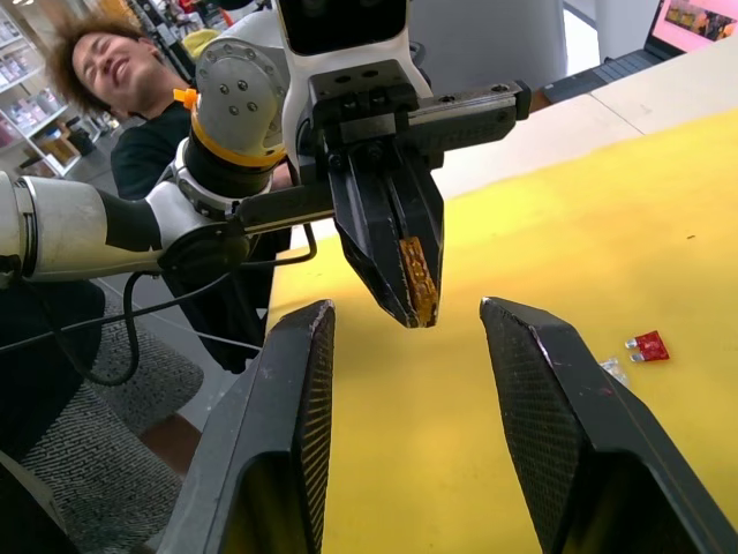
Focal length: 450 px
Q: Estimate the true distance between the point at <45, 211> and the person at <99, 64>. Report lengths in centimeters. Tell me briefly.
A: My estimate is 78.3 centimetres.
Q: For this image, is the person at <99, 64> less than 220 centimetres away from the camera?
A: yep
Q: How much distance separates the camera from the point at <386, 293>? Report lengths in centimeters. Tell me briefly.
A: That's 12.3 centimetres.
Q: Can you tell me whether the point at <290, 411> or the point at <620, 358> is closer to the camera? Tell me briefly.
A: The point at <290, 411> is closer.
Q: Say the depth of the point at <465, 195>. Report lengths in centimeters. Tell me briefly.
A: I'd estimate 46.8 centimetres.
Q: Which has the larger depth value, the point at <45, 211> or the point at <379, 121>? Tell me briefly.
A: Looks like the point at <45, 211>.
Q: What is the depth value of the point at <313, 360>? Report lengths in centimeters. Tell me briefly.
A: Around 7.1 centimetres.
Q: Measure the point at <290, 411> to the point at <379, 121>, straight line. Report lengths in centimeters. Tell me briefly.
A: The distance is about 11.7 centimetres.
